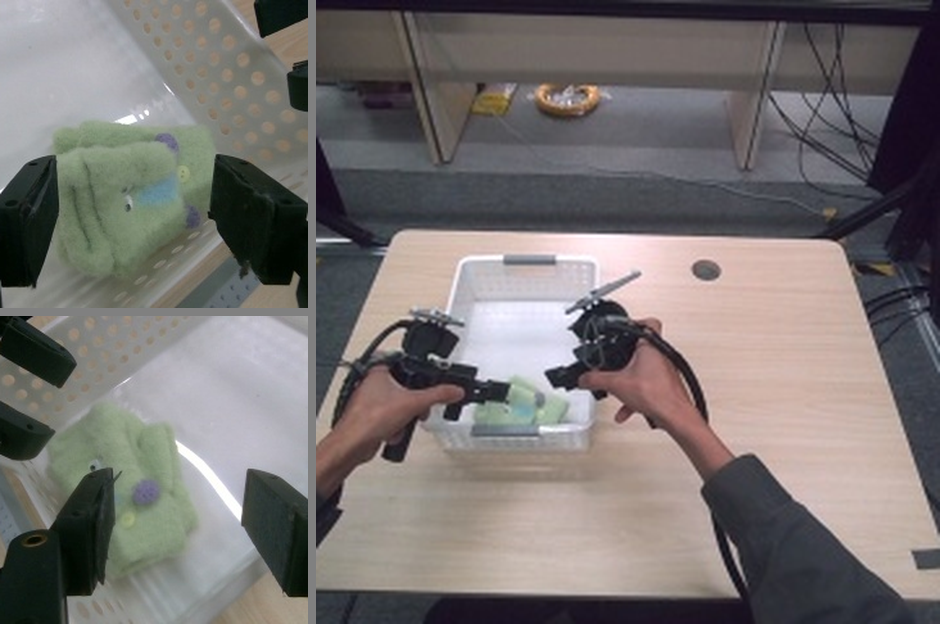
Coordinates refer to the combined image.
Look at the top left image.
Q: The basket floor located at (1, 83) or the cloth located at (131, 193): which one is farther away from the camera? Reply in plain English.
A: Ranking the basket floor located at (1, 83) and the cloth located at (131, 193) by depth, the farther comes out as the basket floor.
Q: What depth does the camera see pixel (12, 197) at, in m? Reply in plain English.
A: The camera sees pixel (12, 197) at a depth of 0.068 m.
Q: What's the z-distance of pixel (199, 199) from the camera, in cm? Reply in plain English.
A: From the viewpoint of this photo, pixel (199, 199) is 18.0 cm away.
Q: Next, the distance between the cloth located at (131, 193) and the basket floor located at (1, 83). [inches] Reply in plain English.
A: Measured in 3D, the distance from the cloth located at (131, 193) to the basket floor located at (1, 83) is 5.1 in.
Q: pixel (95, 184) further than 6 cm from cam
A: Yes.
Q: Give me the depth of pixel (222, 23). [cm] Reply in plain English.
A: Looking through the camera, pixel (222, 23) is about 19.1 cm away.
